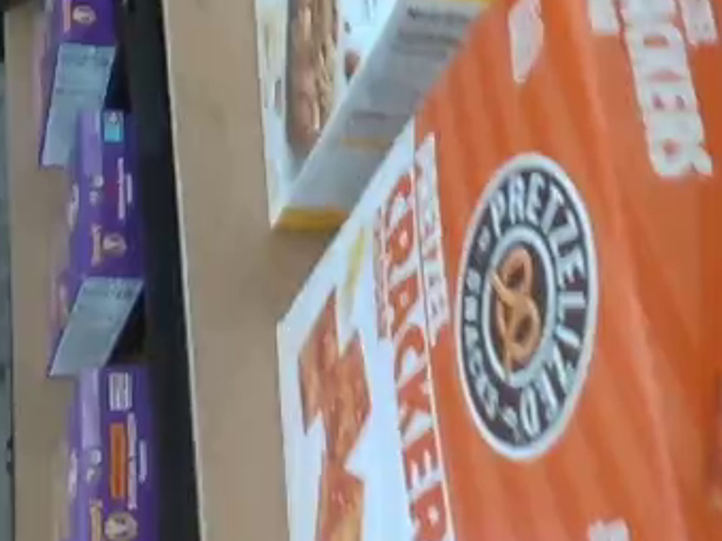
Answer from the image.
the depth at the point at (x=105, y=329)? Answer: 98.4 cm.
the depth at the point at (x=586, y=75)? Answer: 22.1 cm.
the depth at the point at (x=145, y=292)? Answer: 46.8 cm.
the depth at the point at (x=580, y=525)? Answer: 21.1 cm.
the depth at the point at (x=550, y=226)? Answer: 22.8 cm.
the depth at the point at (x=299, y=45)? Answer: 39.8 cm.
